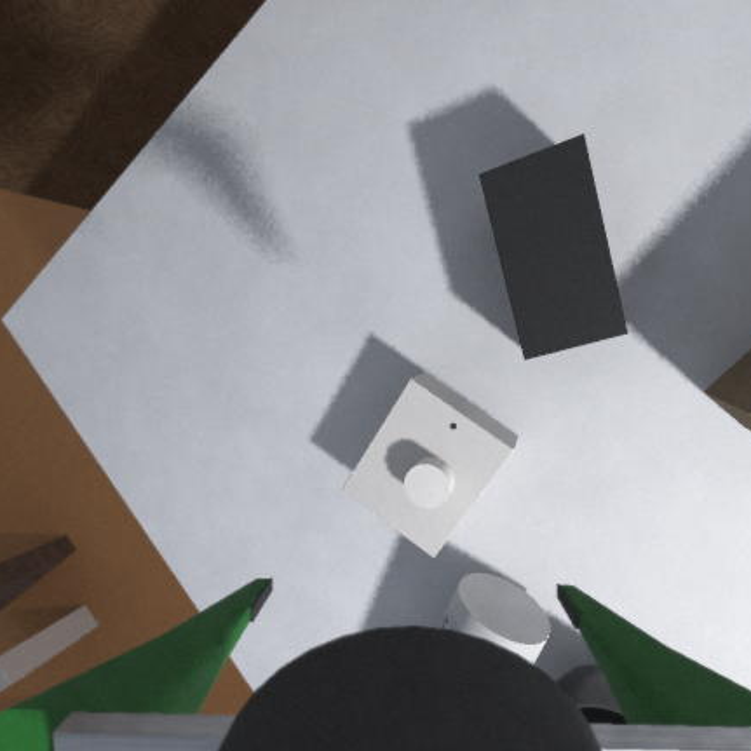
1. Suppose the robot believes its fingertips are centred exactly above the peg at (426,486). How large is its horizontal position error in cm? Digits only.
3
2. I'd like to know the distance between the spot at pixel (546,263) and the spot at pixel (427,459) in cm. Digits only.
13
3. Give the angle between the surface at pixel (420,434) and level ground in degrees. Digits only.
0
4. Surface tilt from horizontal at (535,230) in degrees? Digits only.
0
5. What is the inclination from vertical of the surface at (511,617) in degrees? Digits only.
0
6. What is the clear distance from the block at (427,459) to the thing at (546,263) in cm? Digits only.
5
